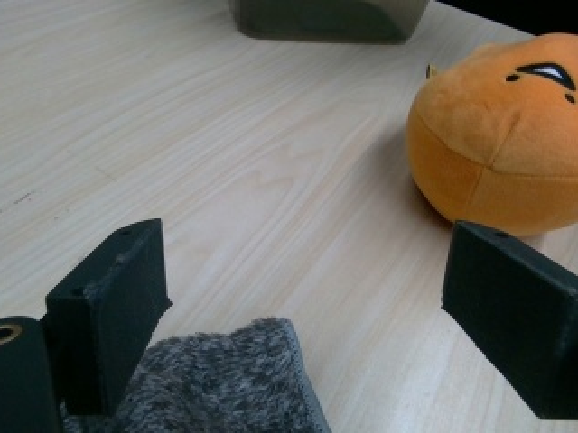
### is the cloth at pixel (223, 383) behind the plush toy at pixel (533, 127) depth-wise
nope

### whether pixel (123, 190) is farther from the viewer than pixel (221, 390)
yep

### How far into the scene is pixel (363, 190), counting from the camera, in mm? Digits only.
270

